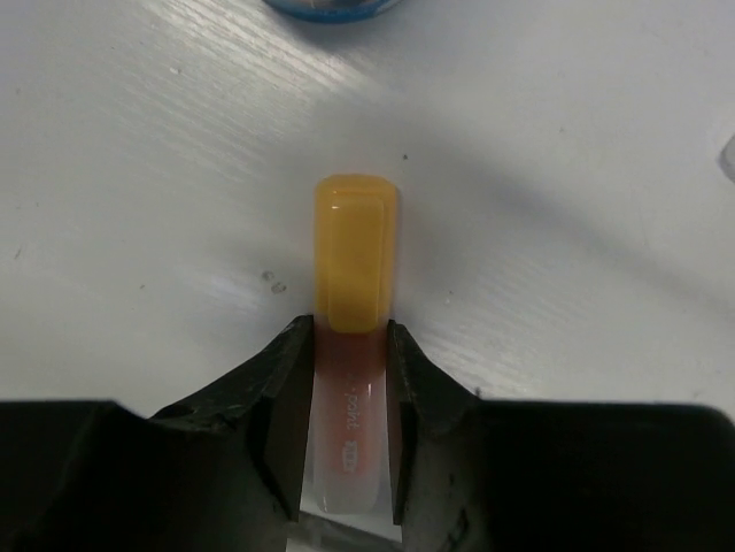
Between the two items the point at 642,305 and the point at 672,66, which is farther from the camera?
the point at 642,305

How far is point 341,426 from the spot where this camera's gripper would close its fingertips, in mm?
33

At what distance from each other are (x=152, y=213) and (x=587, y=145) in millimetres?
138

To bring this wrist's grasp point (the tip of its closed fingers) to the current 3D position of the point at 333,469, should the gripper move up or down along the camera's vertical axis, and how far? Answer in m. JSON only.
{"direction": "down", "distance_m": 0.051}

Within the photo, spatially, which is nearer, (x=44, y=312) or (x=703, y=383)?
(x=44, y=312)

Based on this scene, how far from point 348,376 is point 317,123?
0.079 metres

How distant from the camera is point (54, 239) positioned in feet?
0.456

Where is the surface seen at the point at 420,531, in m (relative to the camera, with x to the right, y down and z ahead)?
(0.008, 0.036, 0.063)

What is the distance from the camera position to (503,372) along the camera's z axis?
6.52 inches

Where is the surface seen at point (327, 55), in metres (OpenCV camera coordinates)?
(-0.011, -0.064, 0.128)

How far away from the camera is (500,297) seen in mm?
156

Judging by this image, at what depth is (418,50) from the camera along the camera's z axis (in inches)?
5.11

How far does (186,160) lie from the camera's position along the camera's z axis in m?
0.135

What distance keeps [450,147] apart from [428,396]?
8.5 cm

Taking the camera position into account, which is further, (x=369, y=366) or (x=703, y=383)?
(x=703, y=383)

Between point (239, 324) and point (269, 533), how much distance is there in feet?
0.259

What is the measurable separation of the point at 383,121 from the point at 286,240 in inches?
1.87

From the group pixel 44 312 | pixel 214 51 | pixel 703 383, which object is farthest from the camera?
pixel 703 383

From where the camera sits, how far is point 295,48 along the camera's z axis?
0.417 ft

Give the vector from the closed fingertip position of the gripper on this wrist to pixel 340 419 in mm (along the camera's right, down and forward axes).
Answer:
(-3, 30, 2)

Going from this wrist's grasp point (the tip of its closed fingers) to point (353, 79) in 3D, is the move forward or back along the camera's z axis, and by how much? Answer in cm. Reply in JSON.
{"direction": "back", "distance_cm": 1.8}

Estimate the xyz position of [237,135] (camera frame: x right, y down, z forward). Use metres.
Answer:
(-0.039, -0.043, 0.133)

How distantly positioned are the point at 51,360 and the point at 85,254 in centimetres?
4.1

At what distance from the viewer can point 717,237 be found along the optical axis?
155mm

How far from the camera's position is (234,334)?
0.153 meters

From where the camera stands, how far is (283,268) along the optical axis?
0.483ft

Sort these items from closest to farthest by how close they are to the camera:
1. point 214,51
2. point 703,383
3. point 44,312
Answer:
point 214,51 < point 44,312 < point 703,383
